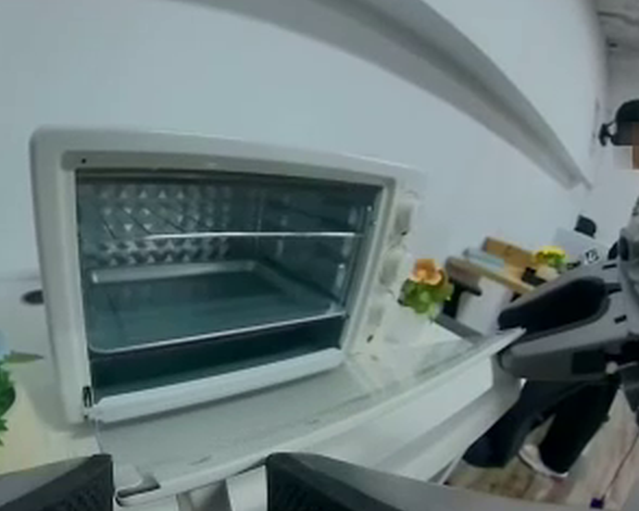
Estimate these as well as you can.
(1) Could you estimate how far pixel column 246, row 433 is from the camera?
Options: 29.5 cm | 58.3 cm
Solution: 29.5 cm
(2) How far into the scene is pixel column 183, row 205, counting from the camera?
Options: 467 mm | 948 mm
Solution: 467 mm
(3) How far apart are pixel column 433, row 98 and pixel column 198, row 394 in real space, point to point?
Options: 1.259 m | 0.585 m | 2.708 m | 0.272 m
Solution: 1.259 m
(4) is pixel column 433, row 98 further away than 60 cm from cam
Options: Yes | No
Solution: Yes
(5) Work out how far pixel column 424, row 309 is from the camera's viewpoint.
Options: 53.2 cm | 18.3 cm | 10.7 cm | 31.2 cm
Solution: 53.2 cm
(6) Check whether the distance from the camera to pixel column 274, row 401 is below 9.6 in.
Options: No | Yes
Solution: No
